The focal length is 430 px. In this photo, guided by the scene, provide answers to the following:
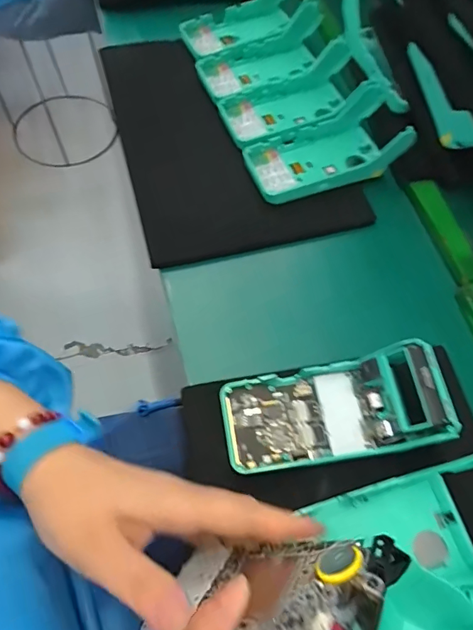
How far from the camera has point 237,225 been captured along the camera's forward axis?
0.462 metres

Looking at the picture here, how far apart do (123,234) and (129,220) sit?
0.193 ft

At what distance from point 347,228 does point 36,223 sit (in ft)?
4.530

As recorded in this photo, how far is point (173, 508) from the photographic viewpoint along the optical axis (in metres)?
0.233

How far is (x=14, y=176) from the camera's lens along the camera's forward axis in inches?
57.31

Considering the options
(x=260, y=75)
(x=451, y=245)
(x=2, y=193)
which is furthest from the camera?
(x=2, y=193)

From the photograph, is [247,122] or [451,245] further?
[247,122]

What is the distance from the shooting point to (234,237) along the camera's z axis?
45.7cm

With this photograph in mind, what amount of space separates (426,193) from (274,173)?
0.169 metres

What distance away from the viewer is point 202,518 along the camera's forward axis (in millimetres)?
237

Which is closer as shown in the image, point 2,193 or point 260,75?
point 260,75

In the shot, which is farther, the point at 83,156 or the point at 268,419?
the point at 83,156

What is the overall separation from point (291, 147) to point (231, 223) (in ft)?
0.416

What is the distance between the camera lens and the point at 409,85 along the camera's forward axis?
0.522m

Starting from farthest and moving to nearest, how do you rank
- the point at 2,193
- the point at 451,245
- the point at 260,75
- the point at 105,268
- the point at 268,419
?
the point at 105,268, the point at 2,193, the point at 260,75, the point at 451,245, the point at 268,419

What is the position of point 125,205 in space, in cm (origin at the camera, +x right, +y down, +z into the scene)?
(-40.8, -40.5, 160.0)

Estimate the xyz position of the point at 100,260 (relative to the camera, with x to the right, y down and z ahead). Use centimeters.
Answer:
(-52.3, -21.0, 166.9)

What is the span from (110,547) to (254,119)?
475 mm

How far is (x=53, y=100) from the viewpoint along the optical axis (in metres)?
1.599

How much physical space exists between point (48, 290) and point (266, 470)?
151.1cm

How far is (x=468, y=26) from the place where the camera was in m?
0.445

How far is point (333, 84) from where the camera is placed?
1.807 ft

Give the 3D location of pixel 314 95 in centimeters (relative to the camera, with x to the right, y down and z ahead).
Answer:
(9.8, -27.7, 54.9)
